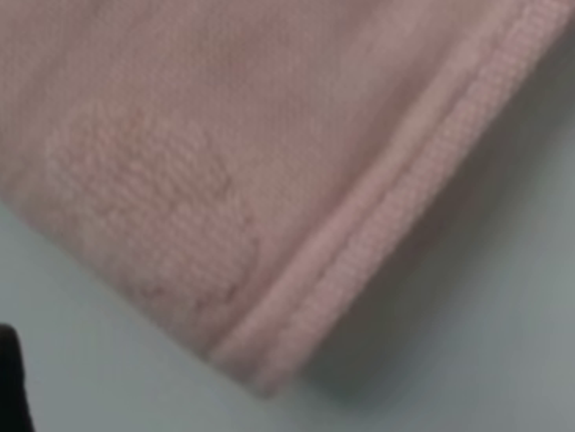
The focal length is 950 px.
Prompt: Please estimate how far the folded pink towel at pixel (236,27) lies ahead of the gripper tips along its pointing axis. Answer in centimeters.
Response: 4.5 centimeters

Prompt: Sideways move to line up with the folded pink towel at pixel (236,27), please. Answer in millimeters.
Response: 19 millimeters left

